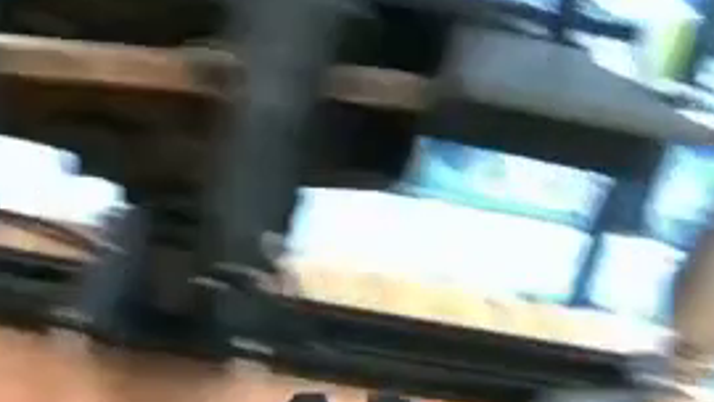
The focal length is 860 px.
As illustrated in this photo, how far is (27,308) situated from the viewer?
496mm

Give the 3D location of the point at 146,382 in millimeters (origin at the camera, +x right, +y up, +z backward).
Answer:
(-122, -104, -478)

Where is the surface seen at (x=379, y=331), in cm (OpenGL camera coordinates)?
(1.4, -8.7, -56.9)

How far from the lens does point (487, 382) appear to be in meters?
0.544

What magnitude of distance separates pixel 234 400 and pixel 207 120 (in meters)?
0.277

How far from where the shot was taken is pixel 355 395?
0.519 meters

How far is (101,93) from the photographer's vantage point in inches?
8.87

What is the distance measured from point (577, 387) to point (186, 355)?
0.827ft

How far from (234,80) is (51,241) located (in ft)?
1.438

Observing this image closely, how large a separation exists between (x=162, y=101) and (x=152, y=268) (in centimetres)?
29.1

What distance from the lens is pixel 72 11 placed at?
0.220 meters

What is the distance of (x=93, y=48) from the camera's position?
220 millimetres

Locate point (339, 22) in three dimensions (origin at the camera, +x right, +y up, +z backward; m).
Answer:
(-0.006, 0.048, -0.241)

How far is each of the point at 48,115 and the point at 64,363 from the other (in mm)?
285

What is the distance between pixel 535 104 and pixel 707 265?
40.6 cm

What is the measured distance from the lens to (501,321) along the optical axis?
2.154 feet

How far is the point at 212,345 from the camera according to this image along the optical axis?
0.507 m

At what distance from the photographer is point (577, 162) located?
829mm
